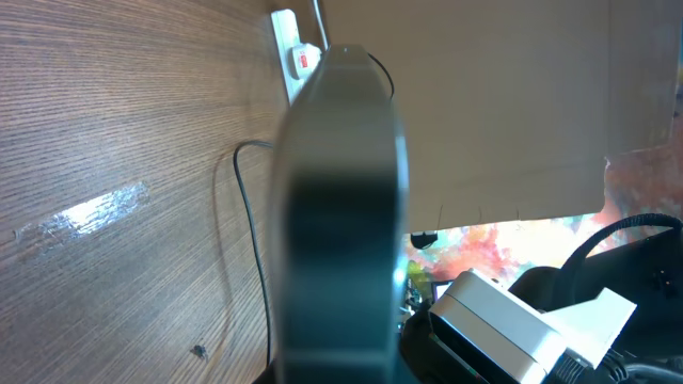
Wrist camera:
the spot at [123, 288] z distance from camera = 216 mm
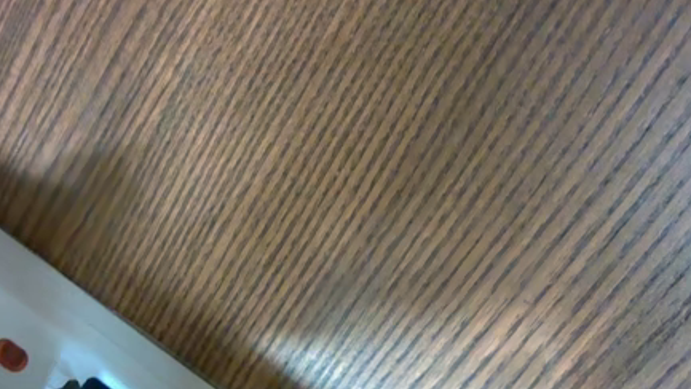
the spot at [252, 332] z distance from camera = 112 mm
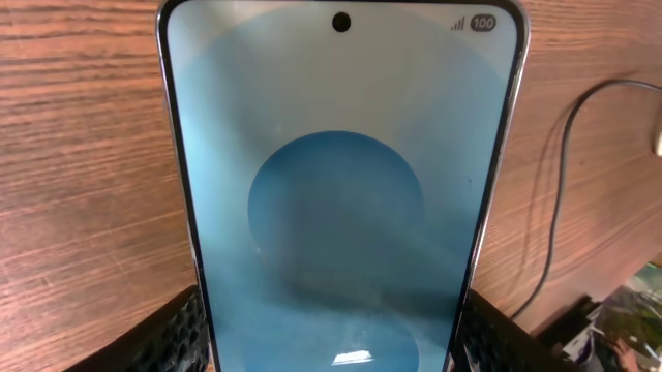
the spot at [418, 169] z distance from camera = 80 mm
